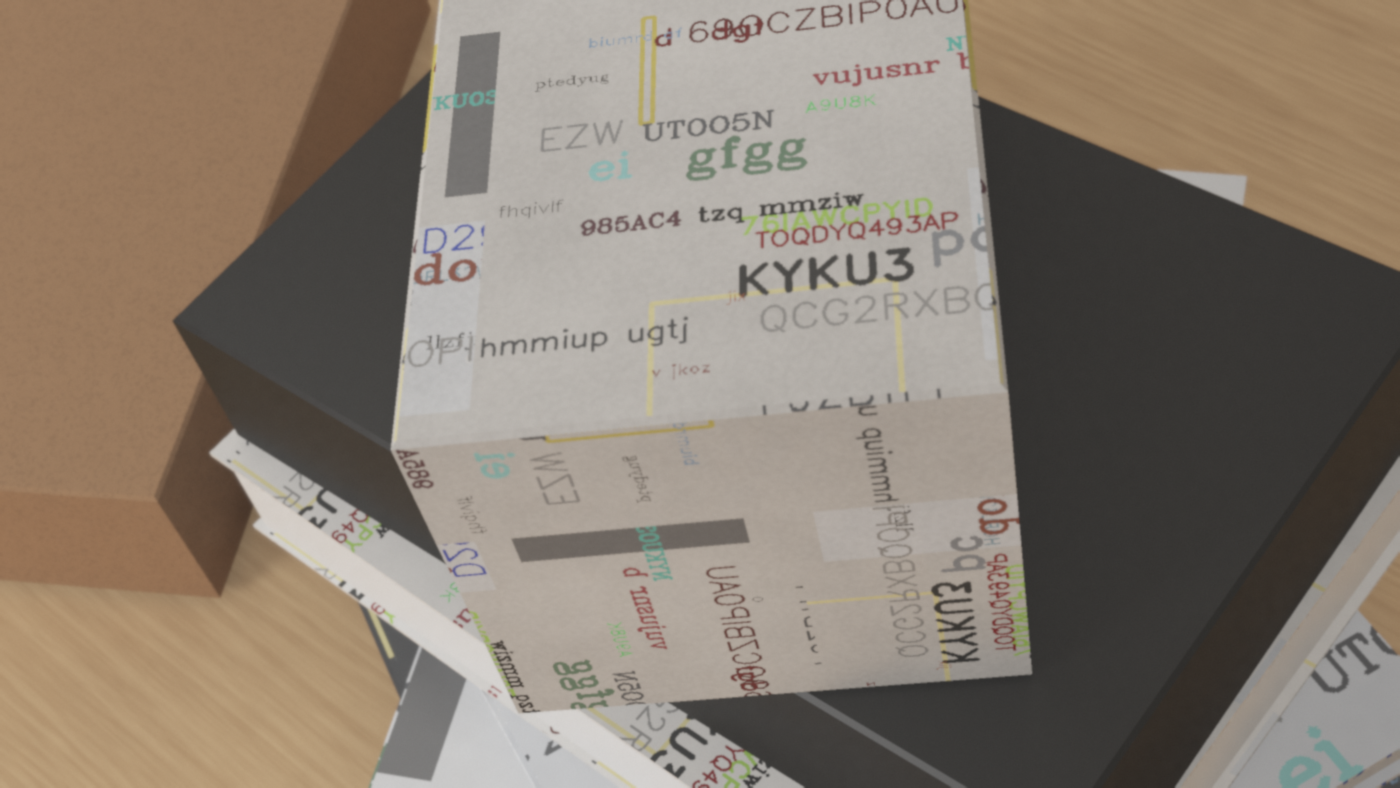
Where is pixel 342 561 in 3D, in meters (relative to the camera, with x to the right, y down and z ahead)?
(-0.065, 0.031, 0.396)

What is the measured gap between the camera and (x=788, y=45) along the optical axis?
0.944 feet

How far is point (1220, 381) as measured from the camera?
0.327 metres

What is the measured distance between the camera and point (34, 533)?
0.472 metres

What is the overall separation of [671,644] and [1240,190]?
0.655 ft

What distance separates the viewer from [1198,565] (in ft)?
1.014

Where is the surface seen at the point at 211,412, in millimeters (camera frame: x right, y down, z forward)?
(-106, 4, 471)

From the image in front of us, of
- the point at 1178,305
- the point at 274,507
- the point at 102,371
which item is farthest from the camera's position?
the point at 102,371

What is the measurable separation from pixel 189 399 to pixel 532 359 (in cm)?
22.0

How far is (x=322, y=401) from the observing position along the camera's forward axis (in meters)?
0.353

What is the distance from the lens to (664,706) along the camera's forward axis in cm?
35.0

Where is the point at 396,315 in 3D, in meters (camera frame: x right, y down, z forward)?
(-0.051, -0.013, 0.362)

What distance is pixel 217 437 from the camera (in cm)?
47.5

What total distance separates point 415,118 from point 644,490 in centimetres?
14.4

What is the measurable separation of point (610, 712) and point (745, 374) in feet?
0.365

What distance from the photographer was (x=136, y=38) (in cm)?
53.7

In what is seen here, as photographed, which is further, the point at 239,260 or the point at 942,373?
the point at 239,260

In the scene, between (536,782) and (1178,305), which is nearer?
(1178,305)

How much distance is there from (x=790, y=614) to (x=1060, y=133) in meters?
0.113

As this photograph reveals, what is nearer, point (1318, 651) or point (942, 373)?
point (942, 373)

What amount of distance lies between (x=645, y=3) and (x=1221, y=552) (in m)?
0.112

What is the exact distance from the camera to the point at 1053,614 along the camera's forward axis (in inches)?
12.13

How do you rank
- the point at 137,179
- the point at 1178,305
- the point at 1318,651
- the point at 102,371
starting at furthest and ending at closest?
1. the point at 137,179
2. the point at 102,371
3. the point at 1318,651
4. the point at 1178,305
